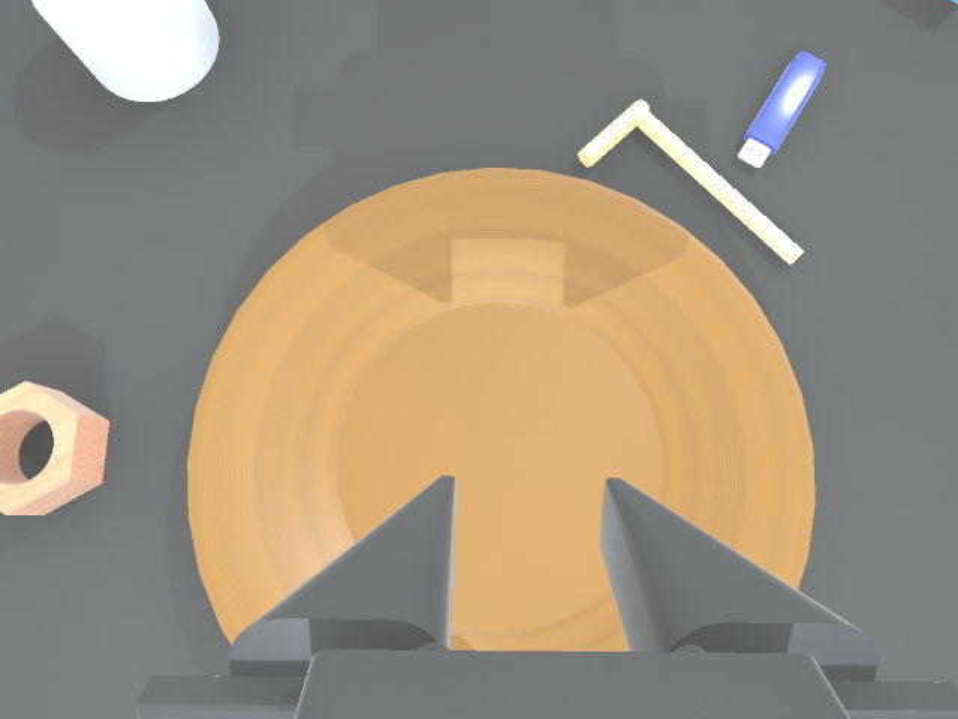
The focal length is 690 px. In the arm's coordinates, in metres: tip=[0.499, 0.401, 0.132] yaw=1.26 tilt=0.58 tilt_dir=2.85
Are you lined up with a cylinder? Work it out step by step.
Cylinder: pixel (138, 42)
Where the gripper would land: (516, 512)
Gap right in the picture ~ -0.114 m
Gap up in the picture ~ 0.136 m
Picture right, in the arm's axes = (cos(yaw), sin(yaw)) = (cos(1.26), sin(1.26)) = (0.306, 0.952)
Picture up, in the arm's axes = (-sin(yaw), cos(yaw)) = (-0.952, 0.306)
Move = gap right * picture right + gap up * picture up = -0.114 * (0.306, 0.952) + 0.136 * (-0.952, 0.306) = (-0.164, -0.067) m
Goal = tip + move = (0.499, 0.401) + (-0.164, -0.067) = (0.335, 0.334) m
Length of the move = sqrt((-0.164)**2 + (-0.067)**2) = 0.177 m
Lined up (within 0.02 m)? 0.177 >= 0.02, so no
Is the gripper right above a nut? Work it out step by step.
Nut: pixel (68, 460)
Where the gripper would land: (516, 512)
Gap right in the picture ~ -0.124 m
Gap up in the picture ~ 0.013 m
Picture right, in the arm's axes = (cos(yaw), sin(yaw)) = (cos(1.26), sin(1.26)) = (0.306, 0.952)
Picture up, in the arm's axes = (-sin(yaw), cos(yaw)) = (-0.952, 0.306)
Move = gap right * picture right + gap up * picture up = -0.124 * (0.306, 0.952) + 0.013 * (-0.952, 0.306) = (-0.050, -0.114) m
Goal = tip + move = (0.499, 0.401) + (-0.050, -0.114) = (0.449, 0.287) m
Length of the move = sqrt((-0.050)**2 + (-0.114)**2) = 0.124 m
Lined up (within 0.02 m)? 0.124 >= 0.02, so no
